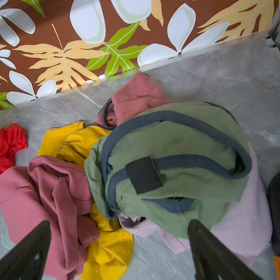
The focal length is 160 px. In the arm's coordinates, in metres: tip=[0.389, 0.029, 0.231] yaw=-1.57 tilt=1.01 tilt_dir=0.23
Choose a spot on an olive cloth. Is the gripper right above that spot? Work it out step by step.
Olive cloth: pixel (173, 145)
Where the gripper would land: (158, 231)
Offset right in the picture ≈ 0.044 m
Offset up in the picture ≈ 0.090 m
Picture right, in the arm's axes = (cos(yaw), sin(yaw)) = (cos(-1.57), sin(-1.57)) = (0.001, -1.000)
Picture up, in the arm's axes = (-sin(yaw), cos(yaw)) = (1.000, 0.001)
Move = offset right × picture right + offset up × picture up = 0.044 × (0.001, -1.000) + 0.090 × (1.000, 0.001) = (0.090, -0.044) m
Target = tip + move = (0.389, 0.029) + (0.090, -0.044) = (0.479, -0.015) m
Length of the move = √(0.090² + (-0.044)²) = 0.100 m
Lined up (within 0.02 m)? 0.100 ≥ 0.02, so no
